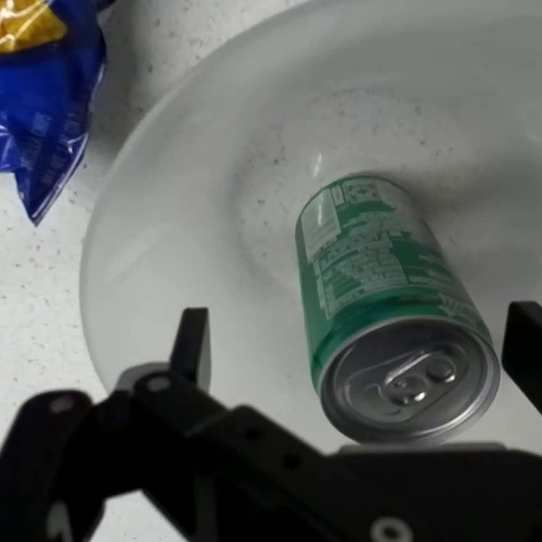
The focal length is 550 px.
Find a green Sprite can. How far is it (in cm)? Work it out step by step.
Pixel: (404, 366)
Endpoints: (308, 351), (456, 277)
Apparent size = √((456 - 308)² + (351 - 277)²) = 165 px
True size ≈ 5.2 cm
Depth = focal length · true size / apparent size = 550 · 5.2 / 165 = 17.3 cm
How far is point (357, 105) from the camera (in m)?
0.227
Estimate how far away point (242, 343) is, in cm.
27.7
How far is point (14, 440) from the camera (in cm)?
9.6
